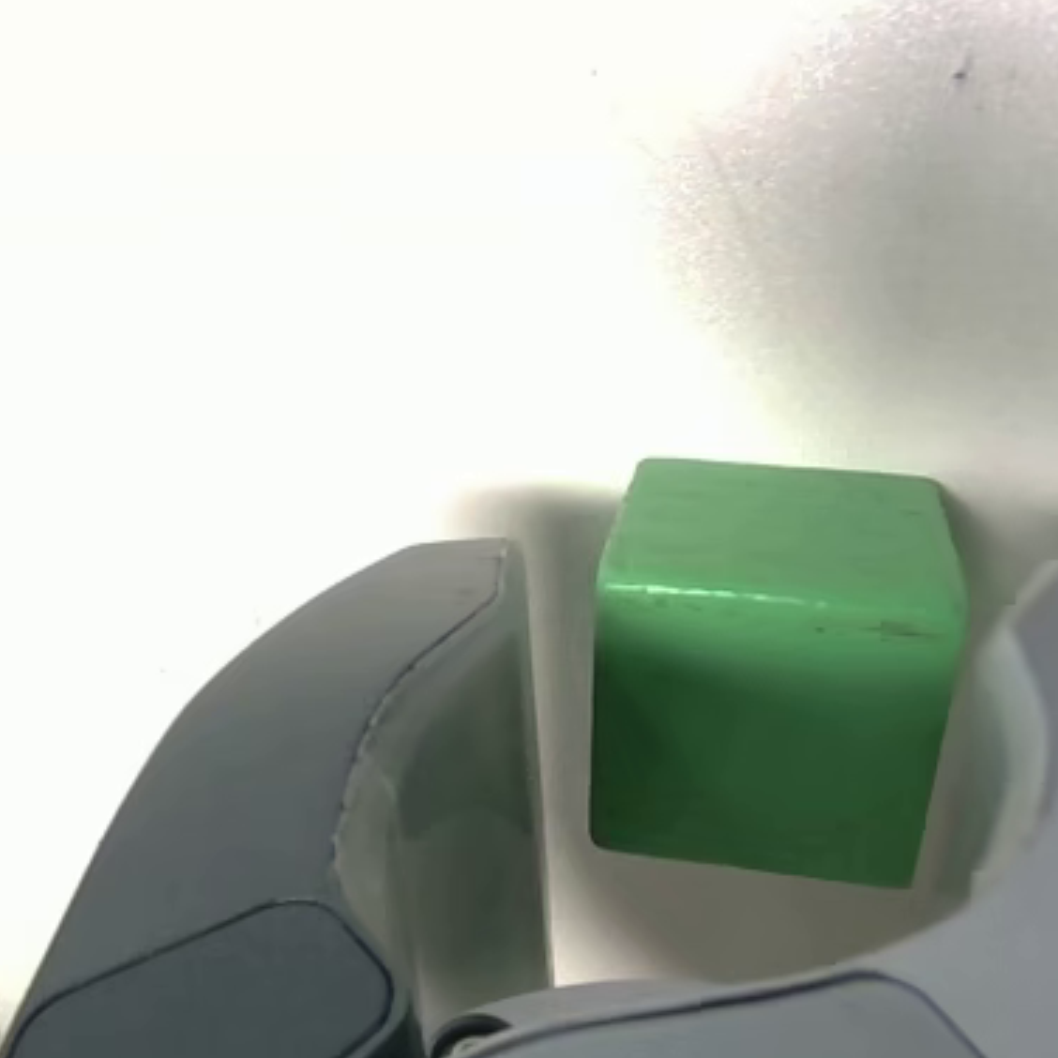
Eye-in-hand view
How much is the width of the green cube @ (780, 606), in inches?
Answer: 1.5 inches, roughly.
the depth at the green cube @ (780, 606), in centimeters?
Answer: Approximately 11.7 centimeters.
